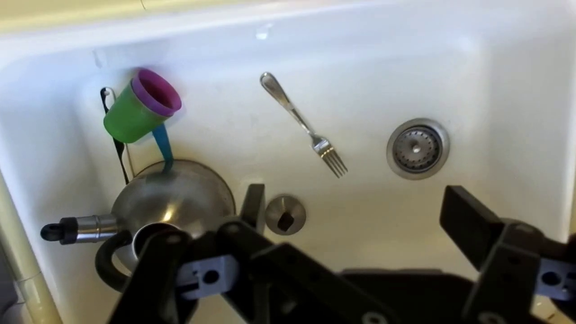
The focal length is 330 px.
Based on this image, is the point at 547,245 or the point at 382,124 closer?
the point at 547,245

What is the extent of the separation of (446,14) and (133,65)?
0.476 metres

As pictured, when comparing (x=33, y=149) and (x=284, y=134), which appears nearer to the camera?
(x=33, y=149)

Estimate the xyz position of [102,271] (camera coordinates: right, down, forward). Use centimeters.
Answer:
(-21.6, 12.4, 38.1)

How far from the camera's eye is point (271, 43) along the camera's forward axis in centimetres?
51.3

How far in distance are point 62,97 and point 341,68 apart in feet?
1.405

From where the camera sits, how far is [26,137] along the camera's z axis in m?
0.433

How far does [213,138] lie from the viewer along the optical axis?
0.562 m

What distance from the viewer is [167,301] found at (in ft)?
0.270

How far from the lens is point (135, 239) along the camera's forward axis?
18.12 inches

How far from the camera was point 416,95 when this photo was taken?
1.814 ft

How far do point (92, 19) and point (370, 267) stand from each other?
0.573 m

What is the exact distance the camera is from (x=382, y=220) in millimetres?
607

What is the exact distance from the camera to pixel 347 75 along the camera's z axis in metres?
0.540

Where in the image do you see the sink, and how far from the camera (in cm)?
(369,54), 53.1 cm

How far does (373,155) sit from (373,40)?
0.191m

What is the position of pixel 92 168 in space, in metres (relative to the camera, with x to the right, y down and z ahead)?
(-0.324, 0.008, 0.541)

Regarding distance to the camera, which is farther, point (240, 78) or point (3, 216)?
point (240, 78)

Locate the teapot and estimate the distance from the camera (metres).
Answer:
[191, 194], 0.496 metres
